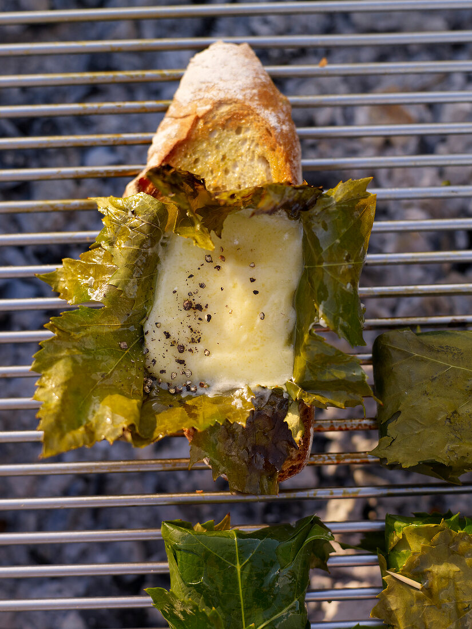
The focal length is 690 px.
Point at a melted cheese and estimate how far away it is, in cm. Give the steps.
Pixel: (227, 307)
Edge pixels: (178, 390), (281, 214)
Span in the image = √((281 − 178)² + (390 − 214)²) = 204 px
Actual span ≈ 7.2 cm
Depth = focal length × actual span ÷ span in the image = 690 × 7.2 ÷ 204 = 24.4 cm
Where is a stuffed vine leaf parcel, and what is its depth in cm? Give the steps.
Pixel: (209, 320)
Edge pixels: (40, 408), (367, 237)
Span in the image = √((367 − 40)² + (408 − 237)²) = 369 px
Actual span ≈ 12.8 cm
Depth = focal length × actual span ÷ span in the image = 690 × 12.8 ÷ 369 = 23.9 cm
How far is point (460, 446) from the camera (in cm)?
25.0
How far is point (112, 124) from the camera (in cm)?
30.8
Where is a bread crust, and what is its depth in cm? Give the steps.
Pixel: (230, 111)
Edge pixels: (211, 44), (296, 472)
Span in the image = √((296 − 211)² + (472 − 44)²) = 436 px
Actual span ≈ 16.3 cm
Depth = focal length × actual span ÷ span in the image = 690 × 16.3 ÷ 436 = 25.8 cm
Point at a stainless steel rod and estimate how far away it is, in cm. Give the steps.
Pixel: (342, 593)
Edge pixels: (305, 597), (380, 592)
Span in the image = √((380 − 305)² + (597 − 592)²) = 75 px
Actual span ≈ 3.0 cm
Depth = focal length × actual span ÷ span in the image = 690 × 3.0 ÷ 75 = 27.6 cm
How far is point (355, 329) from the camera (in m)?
0.232
